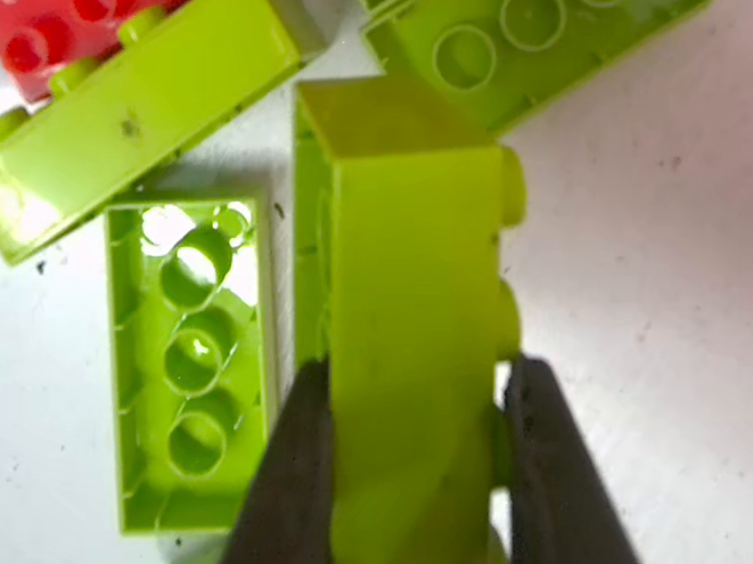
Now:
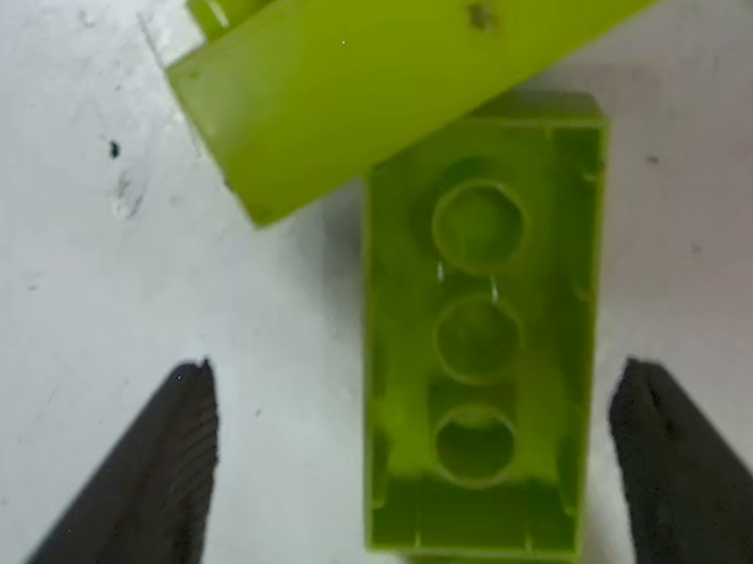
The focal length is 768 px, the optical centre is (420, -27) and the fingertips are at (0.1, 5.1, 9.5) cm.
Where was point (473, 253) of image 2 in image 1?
[181, 299]
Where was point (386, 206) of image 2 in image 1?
[122, 268]
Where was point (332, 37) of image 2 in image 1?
[48, 146]
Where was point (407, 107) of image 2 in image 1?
[90, 186]
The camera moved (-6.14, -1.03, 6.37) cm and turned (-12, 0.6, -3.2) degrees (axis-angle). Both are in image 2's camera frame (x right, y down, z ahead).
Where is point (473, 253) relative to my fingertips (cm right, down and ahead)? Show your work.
Match in image 1: (181, 299)
Lens distortion: small
Without the rotation = (181, 299) rotated by (12, -0.6, 3.2) degrees = (174, 110)
Disparity in x = 174 − 473 = -299 px
Pixels from centre = 174 − 420 = -246 px
Depth = (focal length × move right − pixels from centre × move ahead) / disparity = (768 × (-6.14) − (-246) × 6.37) / (-299) = (-4715.52 − (-1567.02)) / (-299) = -3148.5 / (-299) = 10.5 cm
Right of the camera ≈ 0.7 cm
Down from the camera ≈ 3.6 cm
From the fingertips = (right, down, depth) − fingertips = (0.7, 3.6, 10.5) − (0.1, 5.1, 9.5) = (0.6, -1.5, 1.0) cm
Between the fingers? no
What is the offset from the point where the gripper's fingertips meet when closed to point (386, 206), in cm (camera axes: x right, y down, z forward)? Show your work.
Match in image 1: (122, 268)
Lens distortion: small
Without the rotation = (122, 268) rotated by (12, -0.6, 3.2) degrees = (118, 80)
Disparity in x = 118 − 386 = -268 px
Pixels from centre = 118 − 420 = -302 px
Depth = (focal length × move right − pixels from centre × move ahead) / disparity = (768 × (-6.14) − (-302) × 6.37) / (-268) = (-4715.52 − (-1923.74)) / (-268) = -2791.78 / (-268) = 10.4 cm
Right of the camera ≈ -0.5 cm
Down from the camera ≈ 2.9 cm
From the fingertips = (right, down, depth) − fingertips = (-0.5, 2.9, 10.4) − (0.1, 5.1, 9.5) = (-0.6, -2.2, 0.9) cm
Between the fingers? no
